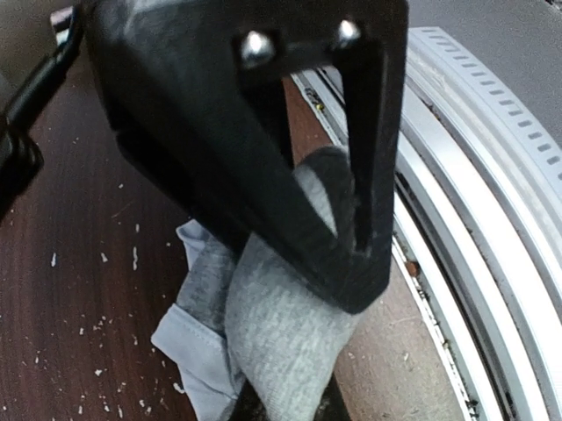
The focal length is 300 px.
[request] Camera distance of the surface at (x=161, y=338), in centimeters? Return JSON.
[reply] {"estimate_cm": 10}
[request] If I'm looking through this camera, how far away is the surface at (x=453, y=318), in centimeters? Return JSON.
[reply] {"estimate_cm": 13}
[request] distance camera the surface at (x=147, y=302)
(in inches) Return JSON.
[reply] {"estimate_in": 5}
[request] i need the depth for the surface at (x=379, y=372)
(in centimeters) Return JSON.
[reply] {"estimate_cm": 11}
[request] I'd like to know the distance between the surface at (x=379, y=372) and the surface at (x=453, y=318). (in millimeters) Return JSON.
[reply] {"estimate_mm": 50}
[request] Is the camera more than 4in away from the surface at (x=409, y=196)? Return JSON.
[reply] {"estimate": true}
